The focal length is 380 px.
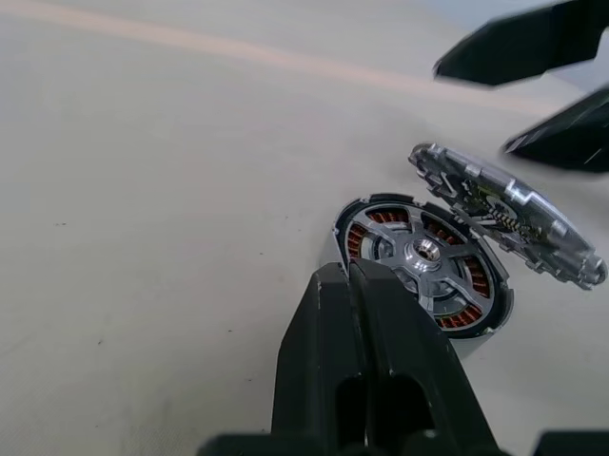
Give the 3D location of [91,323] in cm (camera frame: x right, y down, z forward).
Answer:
(-6.3, 2.8, 11.1)

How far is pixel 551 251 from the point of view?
11.4cm

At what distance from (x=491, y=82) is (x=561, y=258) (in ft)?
0.310

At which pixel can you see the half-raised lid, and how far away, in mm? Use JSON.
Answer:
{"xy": [503, 215], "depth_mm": 119}

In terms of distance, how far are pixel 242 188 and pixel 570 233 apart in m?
0.124

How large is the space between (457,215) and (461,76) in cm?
7.2

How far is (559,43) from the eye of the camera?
162 mm

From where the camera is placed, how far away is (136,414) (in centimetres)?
9.6

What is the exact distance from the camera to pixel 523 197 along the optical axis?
11.1 centimetres

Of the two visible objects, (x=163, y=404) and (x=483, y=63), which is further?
(x=483, y=63)

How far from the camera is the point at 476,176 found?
0.395 ft

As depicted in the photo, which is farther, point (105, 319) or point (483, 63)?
point (483, 63)

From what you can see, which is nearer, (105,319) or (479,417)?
(479,417)

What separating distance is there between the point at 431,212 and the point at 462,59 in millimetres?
72

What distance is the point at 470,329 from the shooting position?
0.130 metres

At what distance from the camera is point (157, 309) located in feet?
0.388

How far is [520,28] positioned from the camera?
0.161 meters

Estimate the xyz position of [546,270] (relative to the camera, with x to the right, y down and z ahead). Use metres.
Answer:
(0.078, 0.013, 0.120)

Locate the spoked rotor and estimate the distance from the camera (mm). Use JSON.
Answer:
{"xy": [420, 256], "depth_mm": 147}
